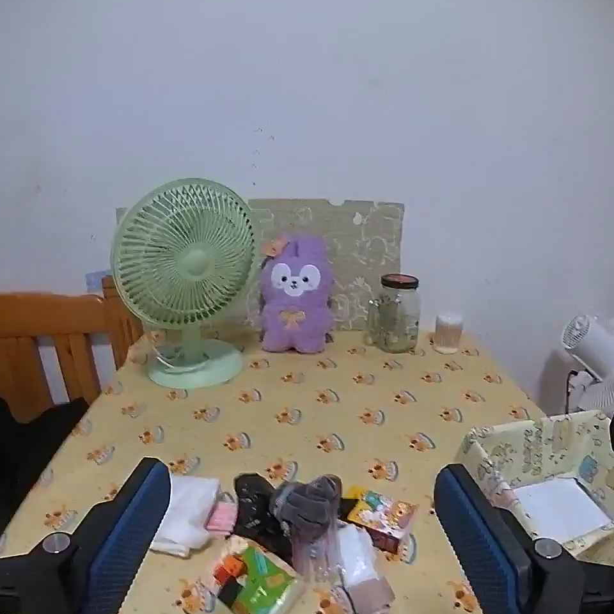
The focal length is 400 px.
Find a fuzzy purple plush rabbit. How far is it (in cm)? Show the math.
Location: (298, 272)
Edges: (296, 236), (296, 350)
Size in pixels = 350 − 236 = 114 px
Actual size ≈ 22.1 cm
Depth = focal length × actual size ÷ size in pixels = 400 × 22.1 ÷ 114 = 77.5 cm
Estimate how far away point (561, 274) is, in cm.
79.8
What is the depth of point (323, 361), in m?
0.704
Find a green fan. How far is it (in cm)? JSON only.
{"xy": [185, 249], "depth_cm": 48.5}
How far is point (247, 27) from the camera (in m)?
0.568
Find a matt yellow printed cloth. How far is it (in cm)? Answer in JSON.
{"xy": [362, 414], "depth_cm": 54.6}
